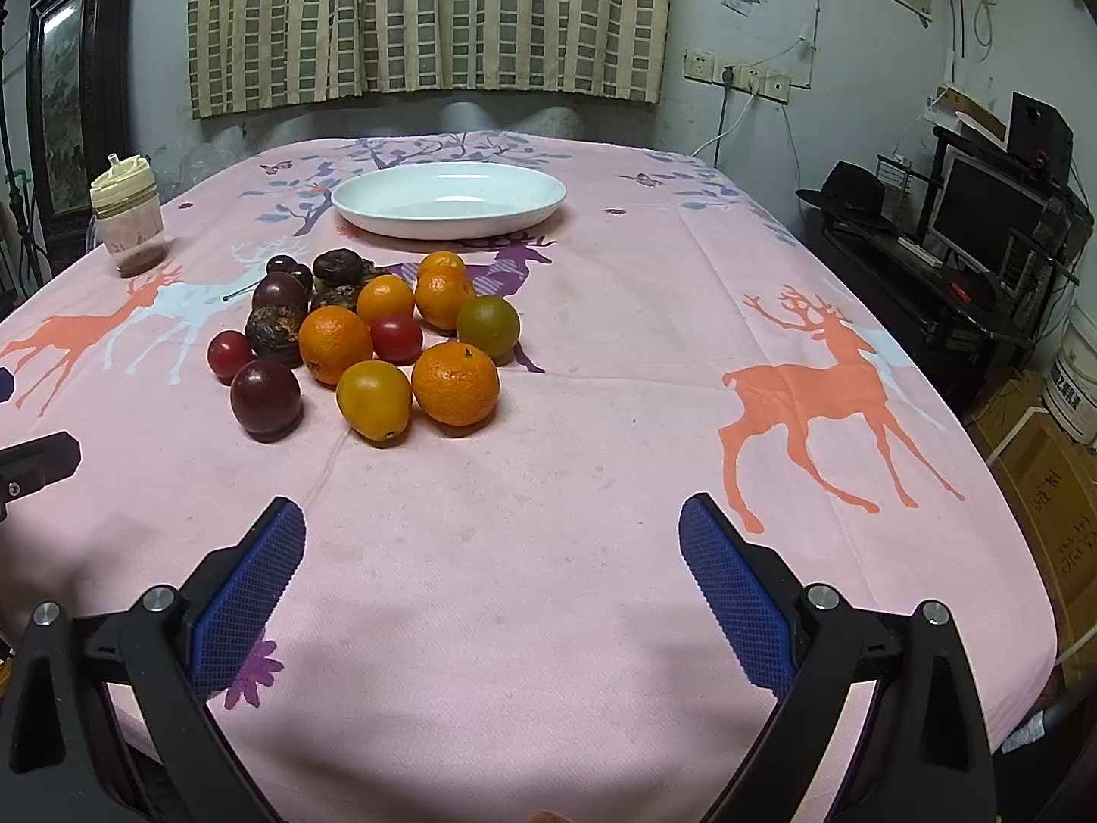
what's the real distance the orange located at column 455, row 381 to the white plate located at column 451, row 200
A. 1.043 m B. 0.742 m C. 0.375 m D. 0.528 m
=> C
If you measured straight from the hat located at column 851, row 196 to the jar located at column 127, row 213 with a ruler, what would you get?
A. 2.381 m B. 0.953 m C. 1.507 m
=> C
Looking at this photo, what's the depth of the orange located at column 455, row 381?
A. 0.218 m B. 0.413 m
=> A
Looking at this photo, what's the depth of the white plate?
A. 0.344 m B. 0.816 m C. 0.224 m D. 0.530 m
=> D
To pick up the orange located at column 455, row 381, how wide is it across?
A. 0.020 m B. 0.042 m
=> B
